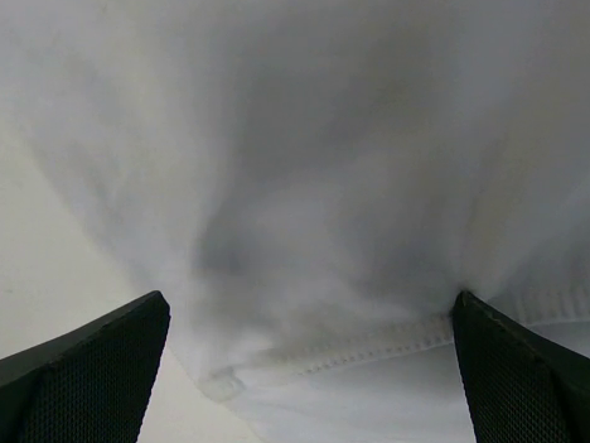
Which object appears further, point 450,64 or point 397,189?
point 397,189

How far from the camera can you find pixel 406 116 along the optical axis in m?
0.119

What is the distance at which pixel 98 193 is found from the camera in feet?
0.553

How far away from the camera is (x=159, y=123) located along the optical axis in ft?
0.472

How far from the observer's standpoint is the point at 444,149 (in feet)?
0.394

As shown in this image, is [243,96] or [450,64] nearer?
[450,64]

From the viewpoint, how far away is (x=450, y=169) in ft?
0.402

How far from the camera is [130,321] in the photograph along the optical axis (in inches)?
4.78

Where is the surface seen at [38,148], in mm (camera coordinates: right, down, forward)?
(-82, -23, 165)

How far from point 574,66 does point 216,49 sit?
0.269 feet

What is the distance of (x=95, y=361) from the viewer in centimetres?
10.4

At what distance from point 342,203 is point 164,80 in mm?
58

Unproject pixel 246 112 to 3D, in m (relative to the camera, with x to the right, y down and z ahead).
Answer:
(-0.013, -0.028, 0.132)

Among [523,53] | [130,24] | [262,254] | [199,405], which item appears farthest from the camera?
[199,405]

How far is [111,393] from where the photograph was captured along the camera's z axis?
110 millimetres

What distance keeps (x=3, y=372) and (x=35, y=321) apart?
6.28 inches

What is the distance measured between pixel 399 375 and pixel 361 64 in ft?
0.346

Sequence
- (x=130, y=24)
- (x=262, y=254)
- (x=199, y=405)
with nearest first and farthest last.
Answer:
(x=130, y=24) < (x=262, y=254) < (x=199, y=405)

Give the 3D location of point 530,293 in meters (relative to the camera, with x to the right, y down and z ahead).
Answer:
(0.066, 0.020, 0.134)

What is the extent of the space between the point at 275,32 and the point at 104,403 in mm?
91

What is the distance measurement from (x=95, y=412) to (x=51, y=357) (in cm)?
1.7

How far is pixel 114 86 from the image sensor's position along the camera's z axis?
14.1cm

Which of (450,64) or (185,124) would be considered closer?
(450,64)
